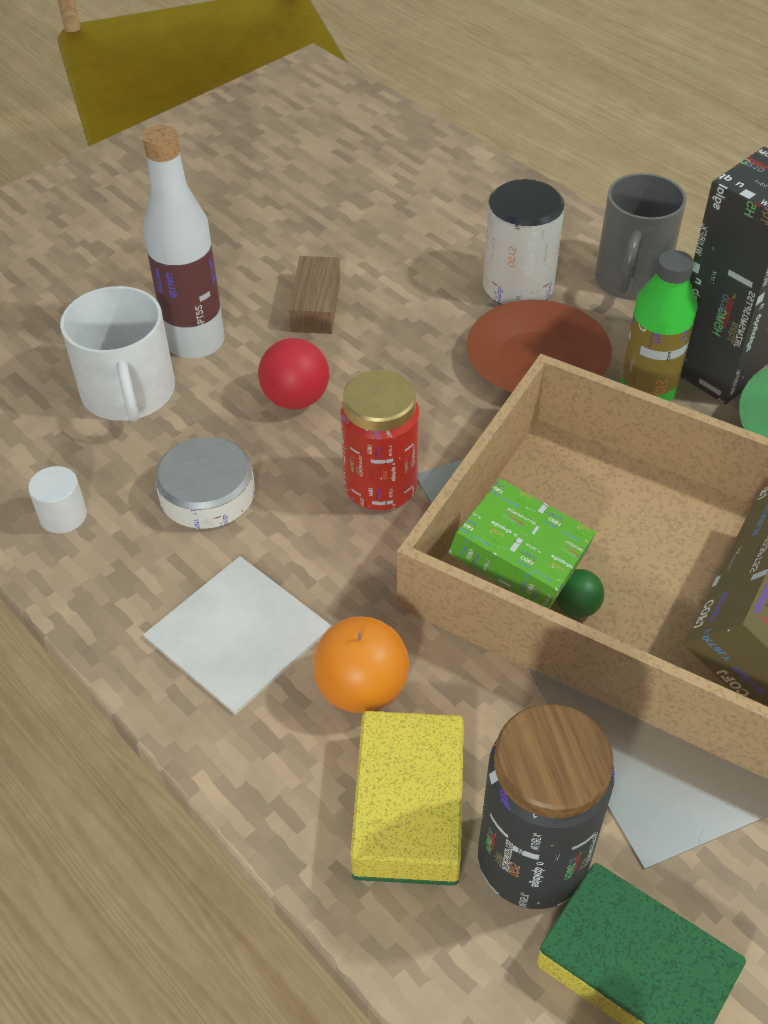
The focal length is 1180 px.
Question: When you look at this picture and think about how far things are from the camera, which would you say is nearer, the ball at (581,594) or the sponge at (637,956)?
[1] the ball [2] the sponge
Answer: [2]

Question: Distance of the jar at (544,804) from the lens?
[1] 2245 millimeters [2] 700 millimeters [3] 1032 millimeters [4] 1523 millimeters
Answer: [2]

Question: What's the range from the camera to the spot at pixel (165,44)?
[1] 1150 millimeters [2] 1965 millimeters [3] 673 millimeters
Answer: [2]

